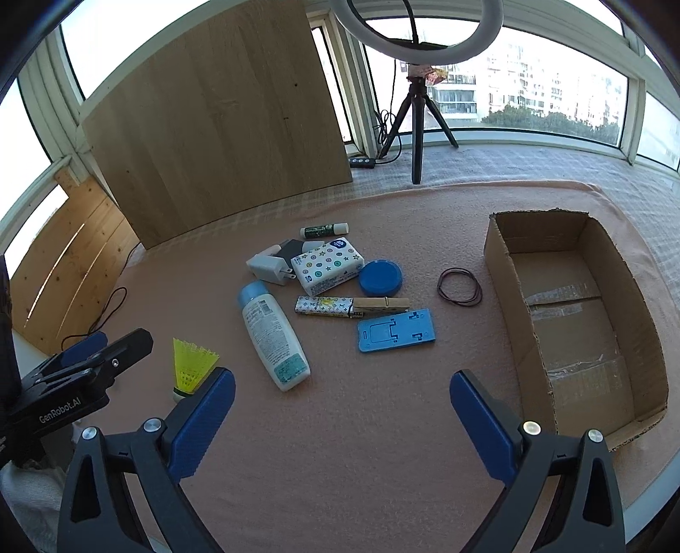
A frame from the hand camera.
How much jaw opening does the blue lid @ (381, 277) require in metres? 0.049 m
In this image, which is closer: the blue lid @ (381, 277) or the tripod? The blue lid
Please compute the straight-line distance between the tripod @ (416, 98) and the blue lid @ (381, 277). Answer in metres. 0.329 m
